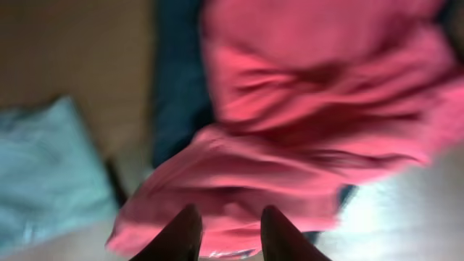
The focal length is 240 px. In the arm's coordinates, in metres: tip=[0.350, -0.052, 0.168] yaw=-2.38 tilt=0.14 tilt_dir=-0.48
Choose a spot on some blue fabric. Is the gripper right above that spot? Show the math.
Blue fabric: pixel (56, 198)
Spot straight below the gripper: (237, 120)
Gap right in the picture ≈ -0.245 m
Gap up in the picture ≈ -0.122 m
Picture right, in the arm's axes = (cos(yaw), sin(yaw)) = (cos(-2.38), sin(-2.38)) = (-0.724, -0.690)
Picture up, in the arm's axes = (-sin(yaw), cos(yaw)) = (0.690, -0.724)
Move = gap right × picture right + gap up × picture up = -0.245 × (-0.724, -0.690) + (-0.122) × (0.690, -0.724) = (0.093, 0.257) m
New position = tip + move = (0.350, -0.052) + (0.093, 0.257) = (0.443, 0.205) m
Length of the move = √(0.093² + 0.257²) = 0.273 m
Lined up (within 0.02 m)? 0.273 ≥ 0.02, so no
